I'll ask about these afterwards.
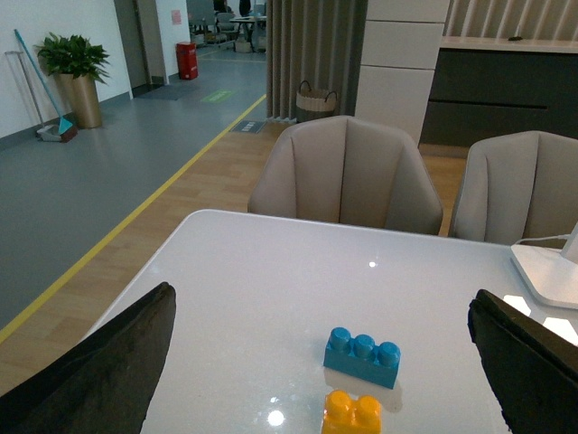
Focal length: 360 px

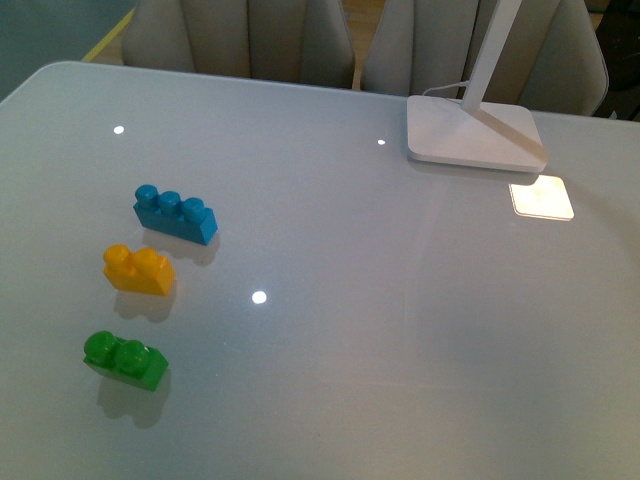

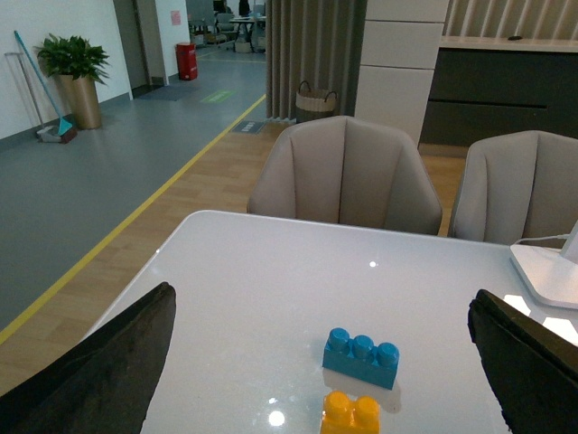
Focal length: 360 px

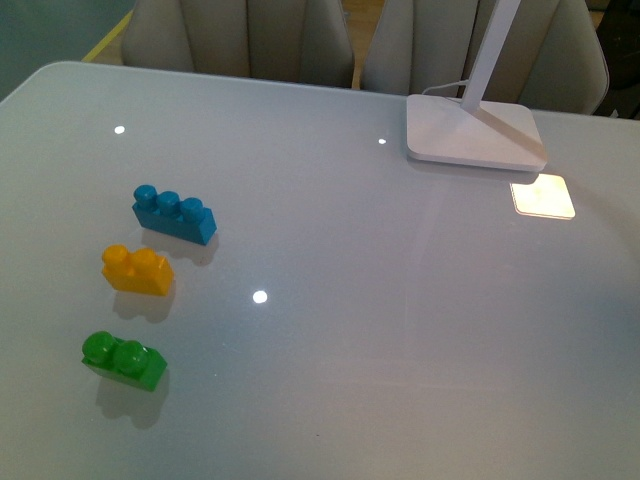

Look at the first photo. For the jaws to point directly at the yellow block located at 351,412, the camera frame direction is down.
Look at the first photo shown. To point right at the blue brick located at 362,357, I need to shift 8.5 centimeters to the right and 30.2 centimeters down.
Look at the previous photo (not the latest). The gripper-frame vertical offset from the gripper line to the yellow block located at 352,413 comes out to 29.8 centimeters down.
